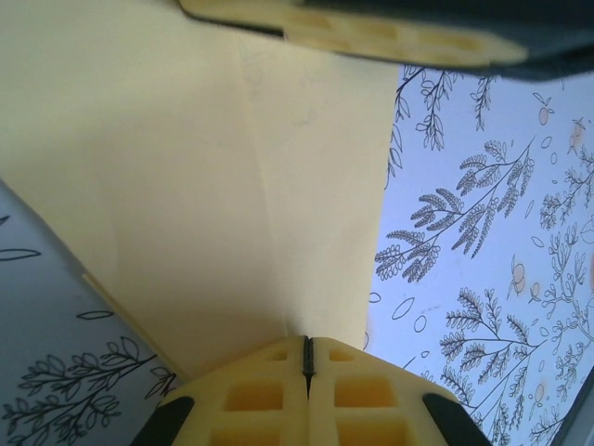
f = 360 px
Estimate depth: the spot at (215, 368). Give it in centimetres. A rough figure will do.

roughly 8 centimetres

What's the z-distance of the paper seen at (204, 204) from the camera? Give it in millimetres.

roughly 73 millimetres

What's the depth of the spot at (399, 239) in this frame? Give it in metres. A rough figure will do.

roughly 0.11 metres

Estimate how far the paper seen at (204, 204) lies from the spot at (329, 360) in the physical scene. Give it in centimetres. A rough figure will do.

roughly 4 centimetres

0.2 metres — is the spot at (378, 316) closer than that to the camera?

yes

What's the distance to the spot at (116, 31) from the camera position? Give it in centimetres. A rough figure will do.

roughly 6 centimetres

